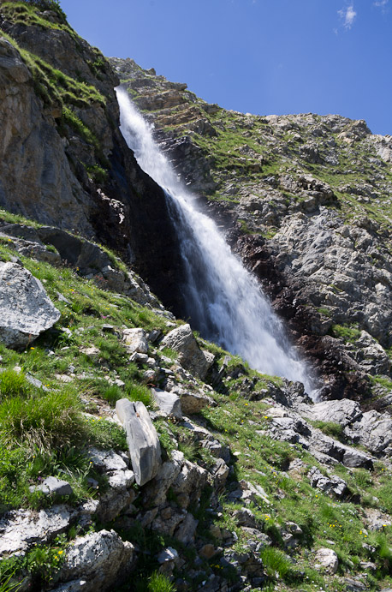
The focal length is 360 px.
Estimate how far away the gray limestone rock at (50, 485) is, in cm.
318.2
